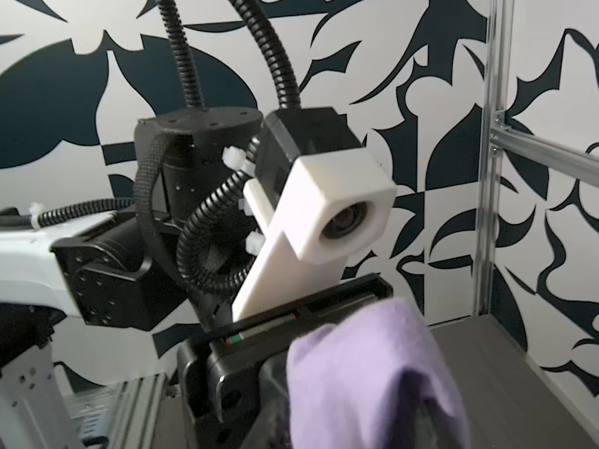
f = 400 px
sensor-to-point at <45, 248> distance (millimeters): 291
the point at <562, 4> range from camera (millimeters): 552
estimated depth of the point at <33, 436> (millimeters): 496
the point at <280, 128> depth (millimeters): 132
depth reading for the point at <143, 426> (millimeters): 806
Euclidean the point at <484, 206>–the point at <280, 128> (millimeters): 829
